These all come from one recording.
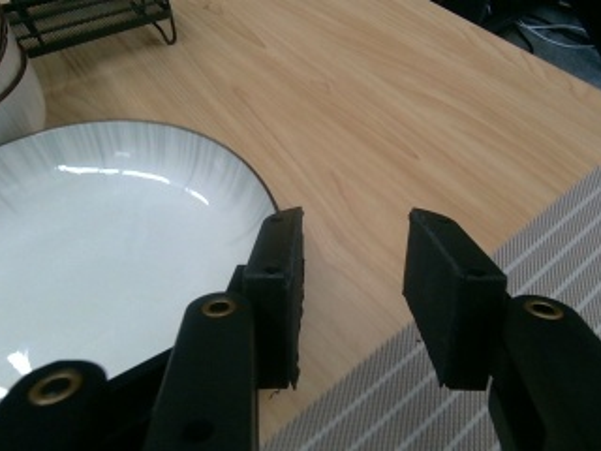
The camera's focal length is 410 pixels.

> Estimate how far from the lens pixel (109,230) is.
22.4 centimetres
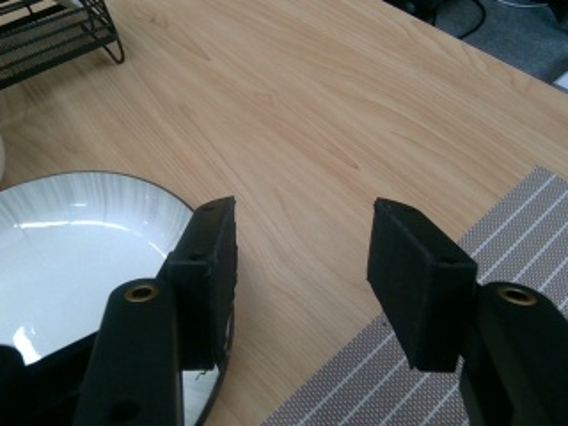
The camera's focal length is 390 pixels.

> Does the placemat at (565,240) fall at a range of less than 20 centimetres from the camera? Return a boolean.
false
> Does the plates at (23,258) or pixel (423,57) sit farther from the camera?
pixel (423,57)
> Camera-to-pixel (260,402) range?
19.3 centimetres
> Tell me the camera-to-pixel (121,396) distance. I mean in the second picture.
4.8 centimetres
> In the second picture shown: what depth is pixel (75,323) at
20.3 centimetres
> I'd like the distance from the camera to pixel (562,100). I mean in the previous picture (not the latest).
32.4 centimetres
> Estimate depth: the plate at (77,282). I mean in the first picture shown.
20.7 centimetres
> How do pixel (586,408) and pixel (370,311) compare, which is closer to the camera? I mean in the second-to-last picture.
pixel (586,408)
